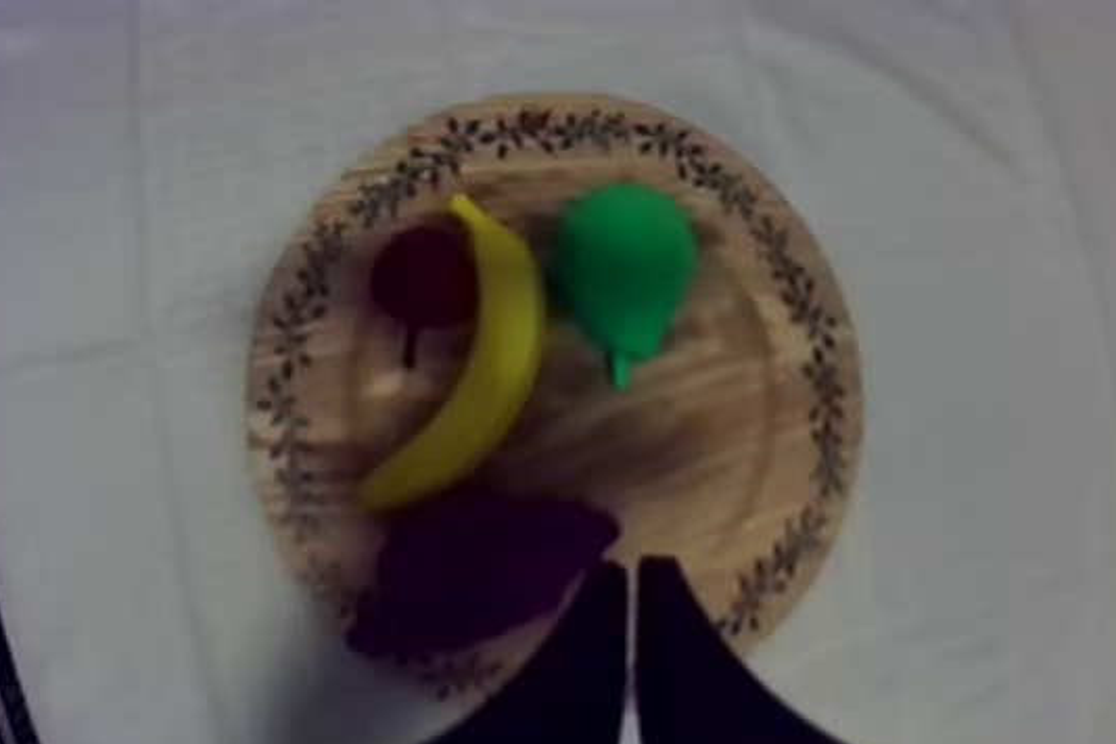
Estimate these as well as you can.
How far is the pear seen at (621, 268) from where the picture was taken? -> ~35.5 centimeters
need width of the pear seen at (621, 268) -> ~7.0 centimeters
